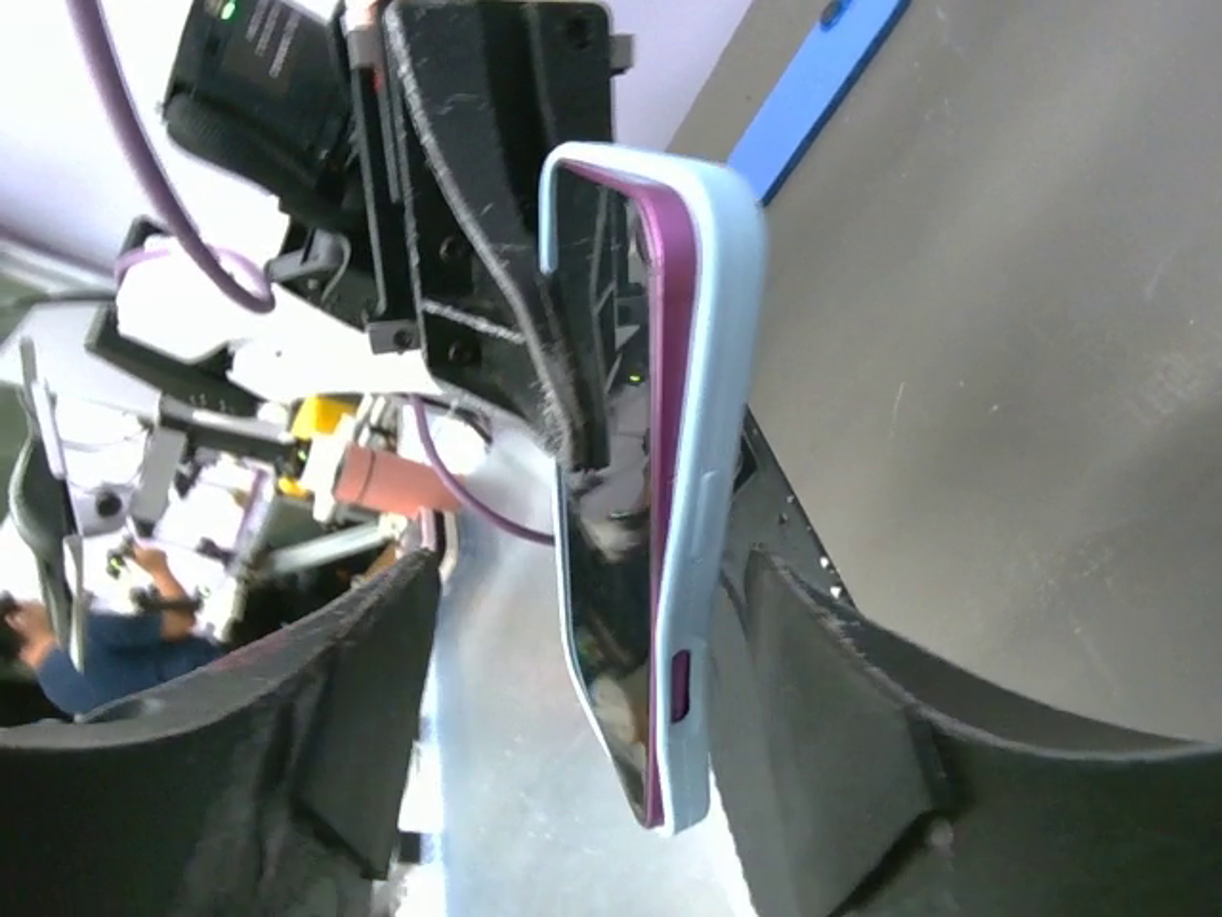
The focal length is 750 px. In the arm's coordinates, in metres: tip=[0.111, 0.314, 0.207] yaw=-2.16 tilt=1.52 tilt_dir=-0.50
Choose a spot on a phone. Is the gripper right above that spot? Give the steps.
Phone: pixel (625, 667)
Where the gripper would land: (651, 583)
Error right in the image ≈ -0.027 m
Error up in the image ≈ -0.008 m
Image right, in the arm's axes = (cos(yaw), sin(yaw)) = (cos(-2.16), sin(-2.16)) = (-0.556, -0.831)
Image up, in the arm's axes = (-sin(yaw), cos(yaw)) = (0.831, -0.556)
Move = error right × image right + error up × image up = -0.027 × (-0.556, -0.831) + (-0.008) × (0.831, -0.556) = (0.008, 0.027) m
Goal = tip + move = (0.111, 0.314) + (0.008, 0.027) = (0.119, 0.341) m
Distance to move = √(0.008² + 0.027²) = 0.028 m
Lined up (within 0.02 m)? 0.028 ≥ 0.02, so no
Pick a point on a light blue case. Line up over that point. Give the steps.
Light blue case: pixel (728, 218)
Where the gripper would land: (651, 583)
Error right in the image ≈ 0.064 m
Error up in the image ≈ 0.027 m
Image right, in the arm's axes = (cos(yaw), sin(yaw)) = (cos(-2.16), sin(-2.16)) = (-0.556, -0.831)
Image up, in the arm's axes = (-sin(yaw), cos(yaw)) = (0.831, -0.556)
Move = error right × image right + error up × image up = 0.064 × (-0.556, -0.831) + 0.027 × (0.831, -0.556) = (-0.013, -0.068) m
Goal = tip + move = (0.111, 0.314) + (-0.013, -0.068) = (0.098, 0.246) m
Distance to move = √((-0.013)² + (-0.068)²) = 0.069 m
Already lined up (within 0.02 m)? 0.069 ≥ 0.02, so no
